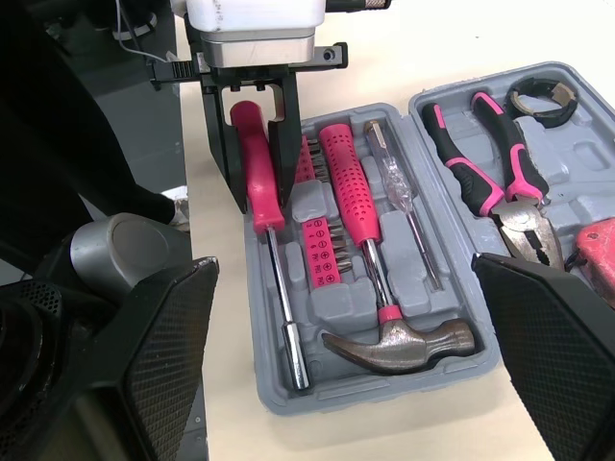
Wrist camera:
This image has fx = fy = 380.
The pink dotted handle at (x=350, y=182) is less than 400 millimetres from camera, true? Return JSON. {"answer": true}
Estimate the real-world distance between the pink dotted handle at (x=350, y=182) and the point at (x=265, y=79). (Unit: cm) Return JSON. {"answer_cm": 8.3}
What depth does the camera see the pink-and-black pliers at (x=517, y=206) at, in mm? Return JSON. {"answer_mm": 218}
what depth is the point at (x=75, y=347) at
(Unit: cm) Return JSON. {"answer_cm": 26.2}
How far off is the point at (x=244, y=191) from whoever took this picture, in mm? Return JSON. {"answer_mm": 216}
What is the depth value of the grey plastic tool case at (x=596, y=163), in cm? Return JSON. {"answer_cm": 23.2}
